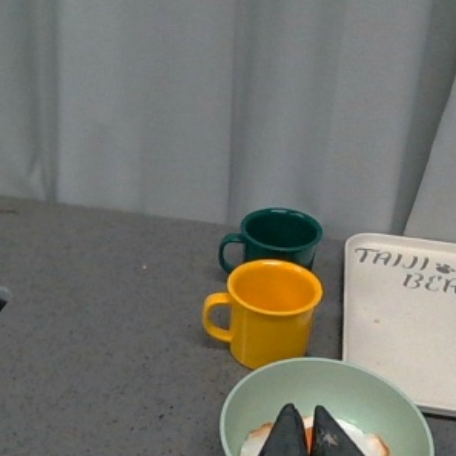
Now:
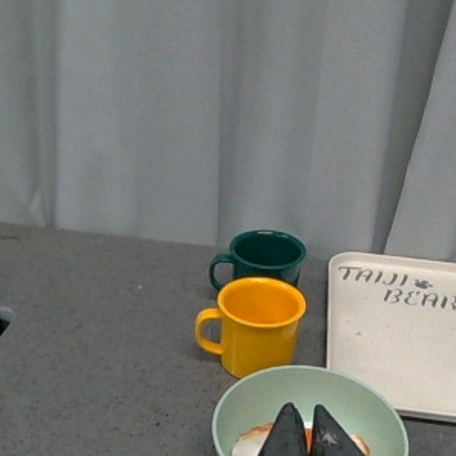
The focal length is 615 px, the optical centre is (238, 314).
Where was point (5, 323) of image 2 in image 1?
[1, 303]
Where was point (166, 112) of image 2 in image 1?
[175, 80]
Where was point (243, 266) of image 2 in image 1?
[254, 247]
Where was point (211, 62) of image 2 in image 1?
[224, 25]
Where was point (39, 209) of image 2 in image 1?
[39, 182]
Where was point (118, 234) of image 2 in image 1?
[123, 209]
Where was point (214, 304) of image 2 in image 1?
[223, 288]
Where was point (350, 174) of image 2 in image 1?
[371, 149]
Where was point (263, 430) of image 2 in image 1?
[268, 429]
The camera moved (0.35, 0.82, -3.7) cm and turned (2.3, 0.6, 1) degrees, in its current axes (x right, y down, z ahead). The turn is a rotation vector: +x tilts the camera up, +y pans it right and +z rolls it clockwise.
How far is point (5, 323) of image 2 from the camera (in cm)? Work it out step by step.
Same point in image 1: (1, 303)
Lens distortion: small
Corrected for the turn = (1, 303) rotated by (-2.3, -0.6, -1) degrees = (-6, 332)
Disparity in x = -6 - 5 = -11 px
Pixels from centre = -6 - 238 = -244 px
Depth = (focal length * move right - pixels from centre * move ahead) / disparity = (615 * 0.35 - (-244) * (-3.7)) / (-11) = (215.25 - 902.8) / (-11) = -687.55 / (-11) = 62.5 cm
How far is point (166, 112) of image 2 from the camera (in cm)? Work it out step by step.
Same point in image 1: (175, 80)
Lens distortion: small
Corrected for the turn = (175, 80) rotated by (-2.3, -0.6, -1) degrees = (166, 109)
Disparity in y = 109 - 112 = -3 px, too small to triangulate
Depth by eye ≈ 67.5 cm
